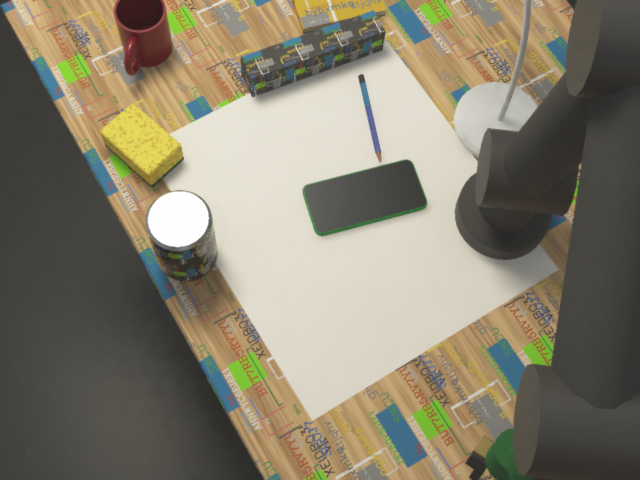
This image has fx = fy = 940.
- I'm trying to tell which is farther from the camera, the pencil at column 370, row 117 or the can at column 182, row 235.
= pencil
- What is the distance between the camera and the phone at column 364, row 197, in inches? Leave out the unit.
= 46.1
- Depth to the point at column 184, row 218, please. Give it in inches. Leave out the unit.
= 40.9
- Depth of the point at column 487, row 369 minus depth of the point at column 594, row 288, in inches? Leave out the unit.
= 16.3
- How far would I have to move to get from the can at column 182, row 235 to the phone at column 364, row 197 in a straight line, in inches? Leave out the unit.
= 10.0
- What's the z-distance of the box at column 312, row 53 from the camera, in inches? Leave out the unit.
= 47.3
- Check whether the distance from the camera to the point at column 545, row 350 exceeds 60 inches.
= No.
